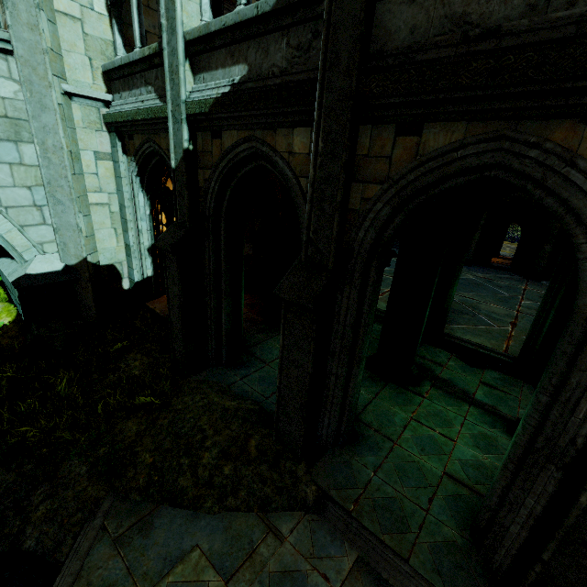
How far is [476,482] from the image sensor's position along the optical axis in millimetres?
4594

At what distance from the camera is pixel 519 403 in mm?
6430

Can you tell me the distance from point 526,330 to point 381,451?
772 centimetres

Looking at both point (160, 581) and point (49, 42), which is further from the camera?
point (49, 42)

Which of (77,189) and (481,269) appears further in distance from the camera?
(481,269)

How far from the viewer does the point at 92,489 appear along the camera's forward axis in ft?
14.1

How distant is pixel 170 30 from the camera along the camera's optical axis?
4.56m

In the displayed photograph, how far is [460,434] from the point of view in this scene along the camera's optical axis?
5.50 metres

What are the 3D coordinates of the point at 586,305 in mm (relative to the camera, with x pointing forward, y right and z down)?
(2611, 2607, 110)

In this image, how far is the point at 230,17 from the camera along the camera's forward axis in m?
3.87

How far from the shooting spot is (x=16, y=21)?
531 cm

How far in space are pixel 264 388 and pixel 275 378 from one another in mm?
416

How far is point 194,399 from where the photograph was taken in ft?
18.5

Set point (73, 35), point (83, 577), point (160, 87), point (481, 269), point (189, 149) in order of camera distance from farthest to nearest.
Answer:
1. point (481, 269)
2. point (73, 35)
3. point (160, 87)
4. point (189, 149)
5. point (83, 577)

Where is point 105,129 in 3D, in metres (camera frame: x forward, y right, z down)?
(6.91, -4.44, -3.85)

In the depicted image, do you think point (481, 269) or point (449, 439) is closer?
point (449, 439)

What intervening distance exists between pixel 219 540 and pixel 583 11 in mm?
6199

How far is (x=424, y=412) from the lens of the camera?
5926 millimetres

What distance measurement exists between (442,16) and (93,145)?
7.40 metres

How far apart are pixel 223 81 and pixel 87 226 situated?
16.4 feet

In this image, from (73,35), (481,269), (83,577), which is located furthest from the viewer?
(481,269)

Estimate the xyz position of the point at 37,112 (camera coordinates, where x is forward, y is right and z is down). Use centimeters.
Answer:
(584, -510, -360)

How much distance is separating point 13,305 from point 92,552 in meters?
7.11
